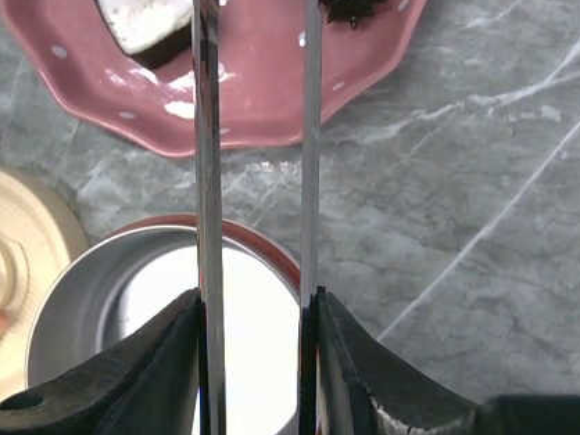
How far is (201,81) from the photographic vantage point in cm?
15.0

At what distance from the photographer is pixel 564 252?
0.232 m

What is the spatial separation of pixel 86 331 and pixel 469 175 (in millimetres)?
175

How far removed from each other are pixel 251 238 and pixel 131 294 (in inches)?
3.01

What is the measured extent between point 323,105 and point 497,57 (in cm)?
8.1

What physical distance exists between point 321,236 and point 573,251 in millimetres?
107

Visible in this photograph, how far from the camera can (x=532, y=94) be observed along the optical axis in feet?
0.771

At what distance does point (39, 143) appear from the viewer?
0.256 metres

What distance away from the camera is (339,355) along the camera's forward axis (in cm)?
9.6

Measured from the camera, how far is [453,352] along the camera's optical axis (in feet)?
0.771

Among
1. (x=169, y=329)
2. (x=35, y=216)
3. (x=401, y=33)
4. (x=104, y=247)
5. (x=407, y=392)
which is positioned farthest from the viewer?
(x=35, y=216)

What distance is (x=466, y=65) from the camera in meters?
0.238

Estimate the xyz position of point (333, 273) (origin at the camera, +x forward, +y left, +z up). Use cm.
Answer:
(24.1, -1.9, -2.5)

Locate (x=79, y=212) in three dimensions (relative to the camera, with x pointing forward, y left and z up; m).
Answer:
(0.253, 0.099, 0.002)

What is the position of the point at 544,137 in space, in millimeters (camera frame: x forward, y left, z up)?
(234, -108, 34)

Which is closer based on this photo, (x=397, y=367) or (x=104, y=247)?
(x=397, y=367)

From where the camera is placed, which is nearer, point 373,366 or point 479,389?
point 373,366

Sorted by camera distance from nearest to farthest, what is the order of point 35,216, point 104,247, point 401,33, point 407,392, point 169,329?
point 407,392 → point 169,329 → point 104,247 → point 401,33 → point 35,216

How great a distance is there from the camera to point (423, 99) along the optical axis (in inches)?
9.42

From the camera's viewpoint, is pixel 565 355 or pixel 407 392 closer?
pixel 407 392

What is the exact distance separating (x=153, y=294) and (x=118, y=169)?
60mm

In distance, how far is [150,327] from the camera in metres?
0.109

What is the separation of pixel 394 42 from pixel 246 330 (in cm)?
13.4
